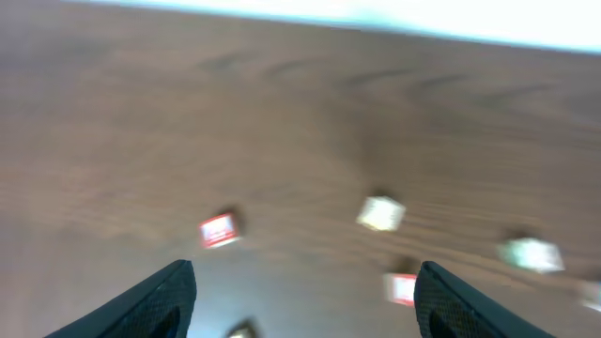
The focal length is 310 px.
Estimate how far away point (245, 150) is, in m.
0.409
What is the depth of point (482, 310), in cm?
6.4
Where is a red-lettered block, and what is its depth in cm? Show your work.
Pixel: (218, 229)
Edge pixels: (213, 218), (222, 244)
Size in pixels = √((222 - 213)² + (244 - 218)²) = 28 px
Real size ≈ 3.3 cm
Depth = focal length × real size / size in pixels = 310 × 3.3 / 28 = 36.5 cm
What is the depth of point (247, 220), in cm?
38.4
